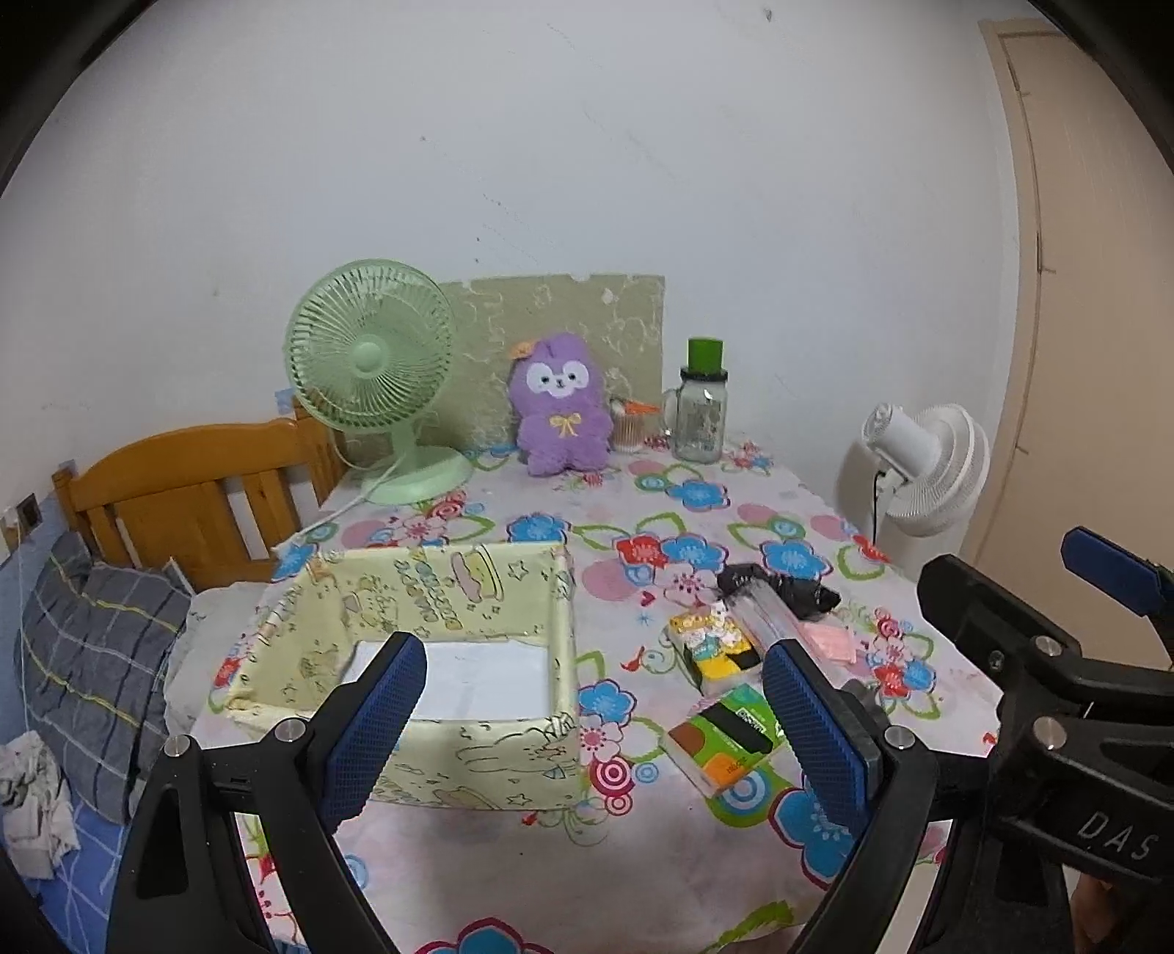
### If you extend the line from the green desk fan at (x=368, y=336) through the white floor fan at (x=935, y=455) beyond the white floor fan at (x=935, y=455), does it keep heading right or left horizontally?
right

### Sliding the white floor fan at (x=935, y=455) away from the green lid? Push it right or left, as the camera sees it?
right

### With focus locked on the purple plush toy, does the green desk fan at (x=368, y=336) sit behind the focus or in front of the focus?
in front of the focus

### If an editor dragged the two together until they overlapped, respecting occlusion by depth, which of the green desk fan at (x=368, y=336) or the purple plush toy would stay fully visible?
the green desk fan

